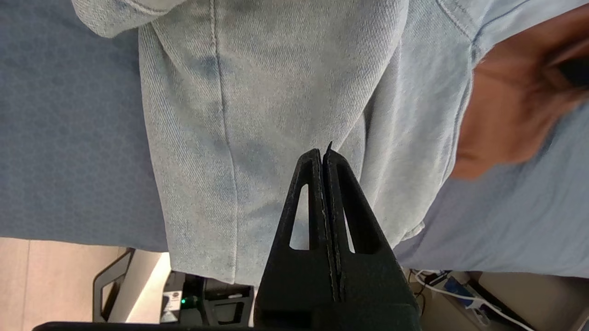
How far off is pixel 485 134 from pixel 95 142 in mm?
329

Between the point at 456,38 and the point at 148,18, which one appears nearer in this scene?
the point at 148,18

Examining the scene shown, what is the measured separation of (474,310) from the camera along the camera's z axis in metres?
1.28

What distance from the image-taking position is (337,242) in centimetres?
8.7

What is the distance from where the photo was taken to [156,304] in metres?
0.68

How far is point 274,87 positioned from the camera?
0.19 metres

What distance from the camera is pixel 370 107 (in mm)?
224

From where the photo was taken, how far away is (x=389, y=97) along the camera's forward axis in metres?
0.22

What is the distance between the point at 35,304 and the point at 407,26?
4.012ft

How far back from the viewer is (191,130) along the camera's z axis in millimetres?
195

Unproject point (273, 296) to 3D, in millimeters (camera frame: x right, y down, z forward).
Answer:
(-5, 31, 72)

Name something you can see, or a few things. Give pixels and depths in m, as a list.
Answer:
- shorts (257, 115): 0.203 m

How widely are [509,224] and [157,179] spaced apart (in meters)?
0.46

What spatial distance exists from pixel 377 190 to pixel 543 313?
1279mm

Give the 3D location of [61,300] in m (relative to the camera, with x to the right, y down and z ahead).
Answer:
(-0.733, 0.417, 0.928)

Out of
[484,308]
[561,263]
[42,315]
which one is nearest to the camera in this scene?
[561,263]

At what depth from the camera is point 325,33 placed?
16.7cm

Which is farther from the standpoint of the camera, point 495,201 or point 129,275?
point 129,275
